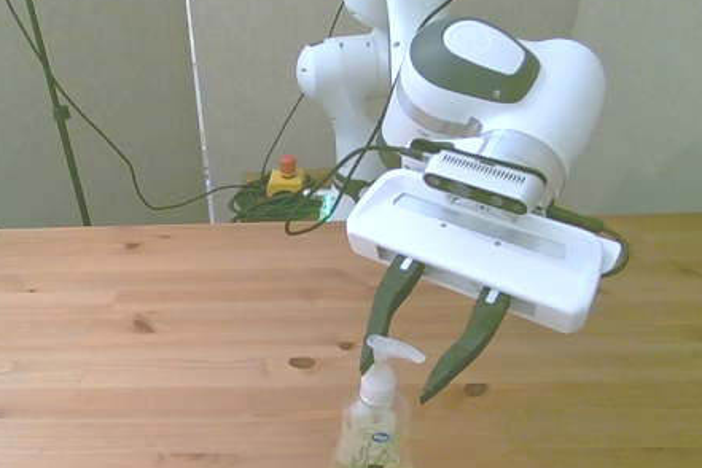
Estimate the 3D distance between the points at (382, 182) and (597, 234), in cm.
17.1
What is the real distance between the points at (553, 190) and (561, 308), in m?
0.106
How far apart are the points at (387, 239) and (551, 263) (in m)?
0.124
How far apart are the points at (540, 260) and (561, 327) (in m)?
0.051
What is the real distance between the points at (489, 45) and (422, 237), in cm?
17.2
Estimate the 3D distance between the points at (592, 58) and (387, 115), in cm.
18.2
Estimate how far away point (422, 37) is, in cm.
53.4
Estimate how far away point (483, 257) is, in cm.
47.7
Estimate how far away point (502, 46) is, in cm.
51.6
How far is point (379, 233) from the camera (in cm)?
51.4
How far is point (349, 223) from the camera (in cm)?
52.9
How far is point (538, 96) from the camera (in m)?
0.515
